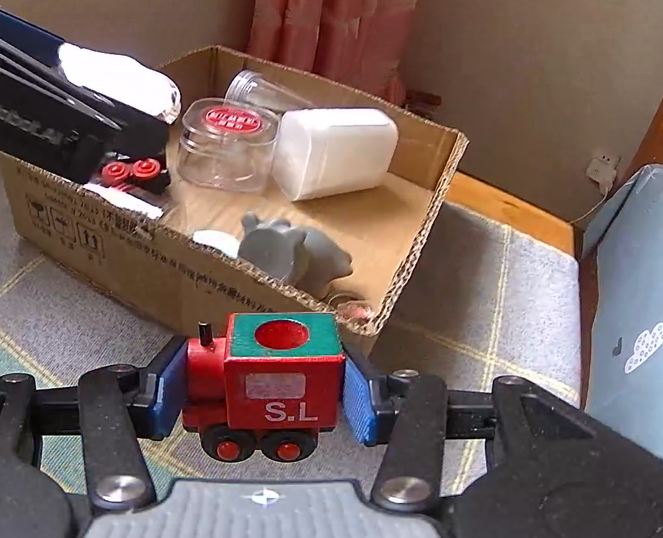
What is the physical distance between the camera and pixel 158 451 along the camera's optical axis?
22.2 cm

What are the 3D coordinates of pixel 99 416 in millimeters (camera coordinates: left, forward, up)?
(39, 74, -26)

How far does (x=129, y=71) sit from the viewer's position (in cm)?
18.7

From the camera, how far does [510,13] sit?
1.114m

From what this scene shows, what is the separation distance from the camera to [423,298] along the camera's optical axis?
342 mm

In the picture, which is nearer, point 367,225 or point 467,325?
point 467,325

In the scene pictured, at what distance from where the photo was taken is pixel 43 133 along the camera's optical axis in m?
0.100

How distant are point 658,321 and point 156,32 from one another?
3.064 feet

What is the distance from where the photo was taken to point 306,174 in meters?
0.340

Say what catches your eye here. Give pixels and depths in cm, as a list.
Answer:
- cardboard box (178,267): 23.0 cm
- toy train (271,383): 11.6 cm

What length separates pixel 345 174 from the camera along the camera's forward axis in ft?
1.172

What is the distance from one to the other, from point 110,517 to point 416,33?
141.6 cm

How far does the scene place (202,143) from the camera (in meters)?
0.333

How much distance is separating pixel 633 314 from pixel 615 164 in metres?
0.633

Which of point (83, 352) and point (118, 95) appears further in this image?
point (83, 352)

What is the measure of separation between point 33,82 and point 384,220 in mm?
296

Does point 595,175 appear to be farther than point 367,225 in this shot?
Yes

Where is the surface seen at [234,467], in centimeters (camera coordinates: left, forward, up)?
(4.7, 22.8, -10.2)
